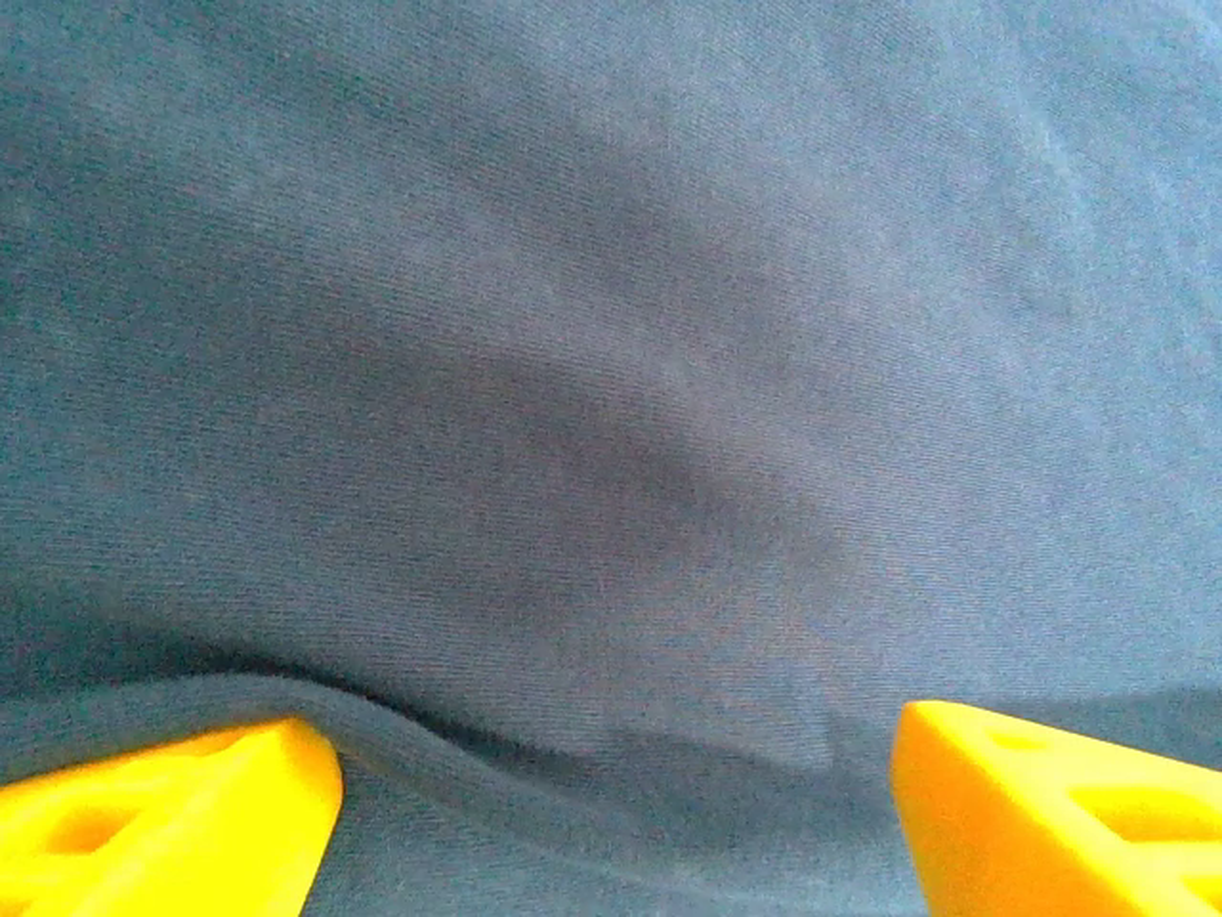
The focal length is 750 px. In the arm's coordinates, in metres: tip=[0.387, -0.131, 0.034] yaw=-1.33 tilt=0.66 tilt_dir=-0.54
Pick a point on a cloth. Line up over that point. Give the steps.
Cloth: pixel (611, 381)
Where the gripper would land: (558, 713)
Gap right in the image ≈ 0.008 m
Gap up in the image ≈ 0.046 m
Image right, in the arm's axes = (cos(yaw), sin(yaw)) = (cos(-1.33), sin(-1.33)) = (0.238, -0.971)
Image up, in the arm's axes = (-sin(yaw), cos(yaw)) = (0.971, 0.238)
Move = gap right × image right + gap up × image up = 0.008 × (0.238, -0.971) + 0.046 × (0.971, 0.238) = (0.047, 0.003) m
Target = tip + move = (0.387, -0.131) + (0.047, 0.003) = (0.434, -0.128) m
Length of the move = √(0.047² + 0.003²) = 0.047 m
Lined up already (within 0.02 m)? 0.047 ≥ 0.02, so no
